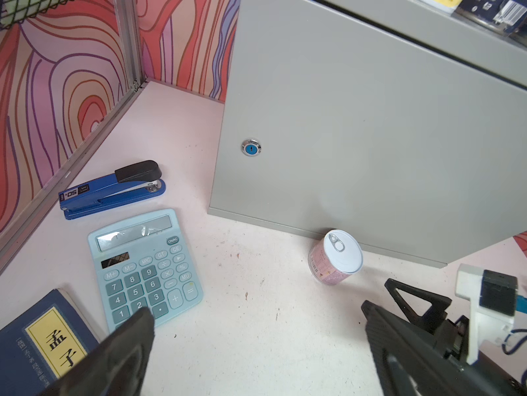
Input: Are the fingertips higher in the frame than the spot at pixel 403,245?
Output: No.
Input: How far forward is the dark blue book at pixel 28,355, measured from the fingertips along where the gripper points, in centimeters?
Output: 8.6 cm.
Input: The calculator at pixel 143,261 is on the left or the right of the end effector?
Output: Left.
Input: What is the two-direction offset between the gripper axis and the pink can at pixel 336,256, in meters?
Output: Right by 0.131 m, down by 0.166 m.
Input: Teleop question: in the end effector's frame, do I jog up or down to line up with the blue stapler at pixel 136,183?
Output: Down.
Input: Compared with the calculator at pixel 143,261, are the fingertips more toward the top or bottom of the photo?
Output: Bottom.
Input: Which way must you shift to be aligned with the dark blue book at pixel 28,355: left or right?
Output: Left.
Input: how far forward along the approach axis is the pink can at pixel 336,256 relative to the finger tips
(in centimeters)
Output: 22.5 cm.
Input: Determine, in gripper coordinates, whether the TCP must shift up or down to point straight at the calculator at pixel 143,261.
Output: Down.
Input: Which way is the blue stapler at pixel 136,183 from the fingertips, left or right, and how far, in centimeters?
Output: Left by 20.3 cm.
